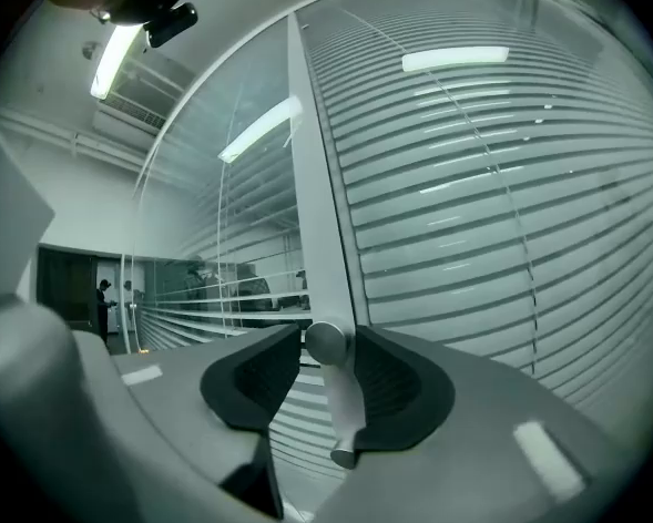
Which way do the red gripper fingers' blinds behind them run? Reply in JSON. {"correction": "the gripper fingers are black, not red", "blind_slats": "horizontal"}
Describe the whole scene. A gripper with two black fingers is closed around a pale handle on a vertical frame, with glass and horizontal blinds on both sides. Bright ceiling lights shine overhead and reflect in the glass. In the background on the left, people stand near a dark doorway.
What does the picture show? A wide-angle view of a gripper with black fingers at a handle on a glass door or window with blinds.
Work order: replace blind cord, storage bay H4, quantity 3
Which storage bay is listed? The storage bay listed is H4.
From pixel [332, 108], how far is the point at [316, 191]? 10.3 cm
